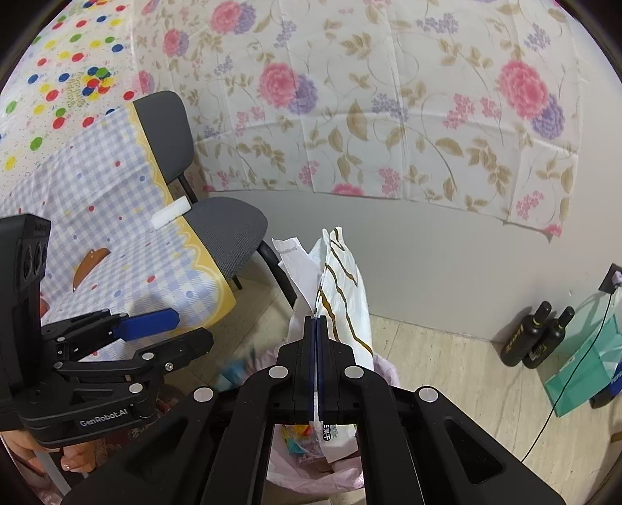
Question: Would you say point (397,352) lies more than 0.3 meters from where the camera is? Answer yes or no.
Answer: Yes

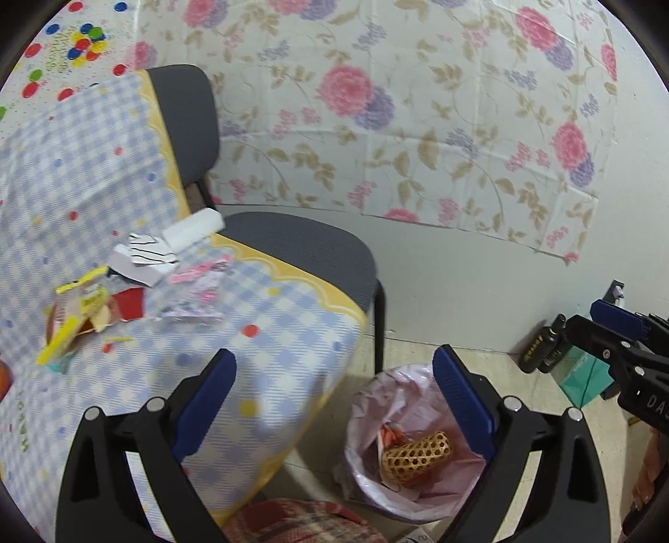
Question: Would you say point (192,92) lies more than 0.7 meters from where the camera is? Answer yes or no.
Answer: No

